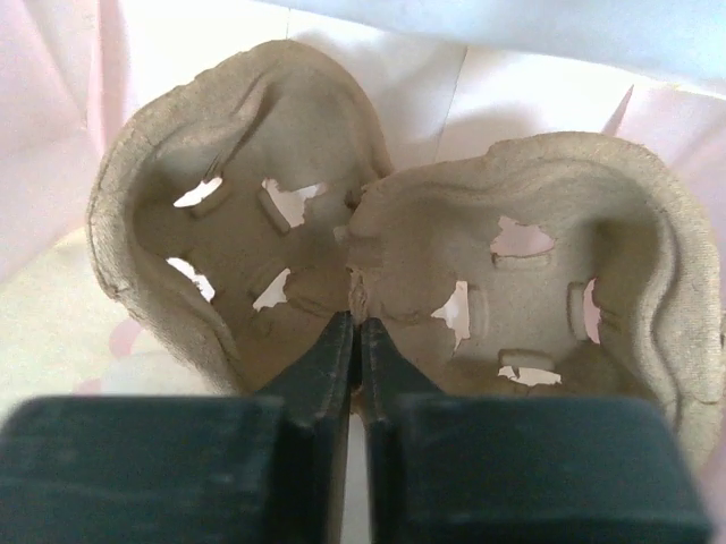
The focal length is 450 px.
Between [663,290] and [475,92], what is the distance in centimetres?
10.9

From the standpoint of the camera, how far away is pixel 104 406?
0.034 metres

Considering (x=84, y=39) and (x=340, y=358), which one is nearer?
(x=340, y=358)

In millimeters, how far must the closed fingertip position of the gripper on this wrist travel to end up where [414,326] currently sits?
23

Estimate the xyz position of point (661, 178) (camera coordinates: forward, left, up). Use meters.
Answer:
(0.104, -0.071, 0.022)

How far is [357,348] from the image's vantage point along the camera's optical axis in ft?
0.370

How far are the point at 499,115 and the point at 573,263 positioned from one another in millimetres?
76

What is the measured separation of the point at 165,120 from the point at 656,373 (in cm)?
14.4

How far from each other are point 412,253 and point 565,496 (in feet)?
0.404

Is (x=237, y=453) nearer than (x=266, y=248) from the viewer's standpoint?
Yes

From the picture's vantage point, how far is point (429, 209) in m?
0.140

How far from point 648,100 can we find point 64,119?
24.8 centimetres

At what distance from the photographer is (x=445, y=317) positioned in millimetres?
165

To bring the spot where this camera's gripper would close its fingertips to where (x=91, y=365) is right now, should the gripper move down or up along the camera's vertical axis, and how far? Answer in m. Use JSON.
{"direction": "down", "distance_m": 0.029}

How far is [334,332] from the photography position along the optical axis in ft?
0.394

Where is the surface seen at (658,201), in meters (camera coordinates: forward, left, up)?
(0.105, -0.070, 0.017)

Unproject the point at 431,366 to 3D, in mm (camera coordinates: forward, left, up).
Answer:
(159, -24, -34)

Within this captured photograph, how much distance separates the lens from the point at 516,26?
0.174 meters

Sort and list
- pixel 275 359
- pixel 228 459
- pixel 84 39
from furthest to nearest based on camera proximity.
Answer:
pixel 84 39 > pixel 275 359 > pixel 228 459

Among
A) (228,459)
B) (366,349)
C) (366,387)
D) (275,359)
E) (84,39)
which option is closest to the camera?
(228,459)

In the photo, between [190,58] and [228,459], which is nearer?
[228,459]

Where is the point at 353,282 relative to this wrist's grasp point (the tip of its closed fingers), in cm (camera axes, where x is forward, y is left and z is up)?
(0.1, 0.1, 1.4)

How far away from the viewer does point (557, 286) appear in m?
0.149

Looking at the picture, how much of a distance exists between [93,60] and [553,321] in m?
0.207

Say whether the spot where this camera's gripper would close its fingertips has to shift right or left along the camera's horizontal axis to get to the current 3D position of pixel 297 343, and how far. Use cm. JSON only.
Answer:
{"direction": "left", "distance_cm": 2.0}

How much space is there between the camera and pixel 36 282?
0.700ft

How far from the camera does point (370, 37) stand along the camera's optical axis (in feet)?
0.584
